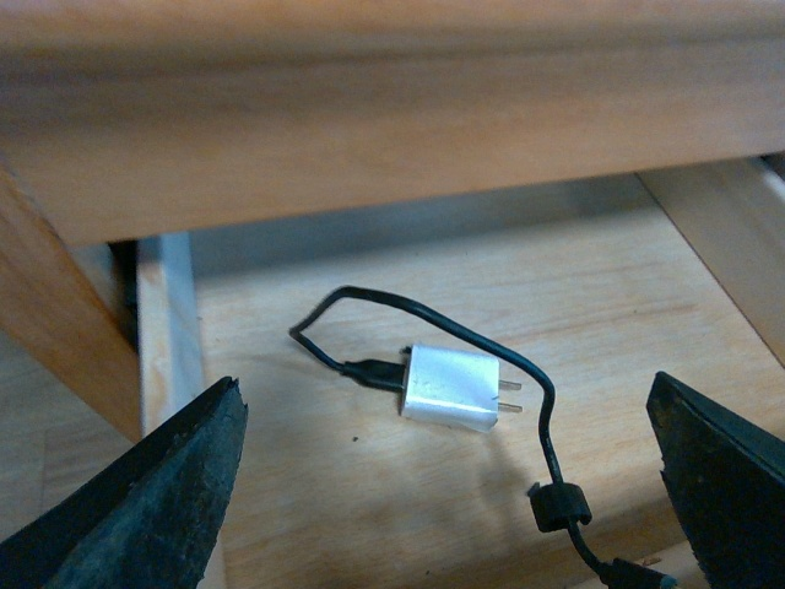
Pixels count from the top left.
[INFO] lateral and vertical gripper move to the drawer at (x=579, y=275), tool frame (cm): right: 12.1 and down: 8.4
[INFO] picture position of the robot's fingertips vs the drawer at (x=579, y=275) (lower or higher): lower
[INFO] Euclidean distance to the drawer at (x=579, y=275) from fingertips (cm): 26.8
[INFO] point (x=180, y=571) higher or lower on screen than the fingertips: lower
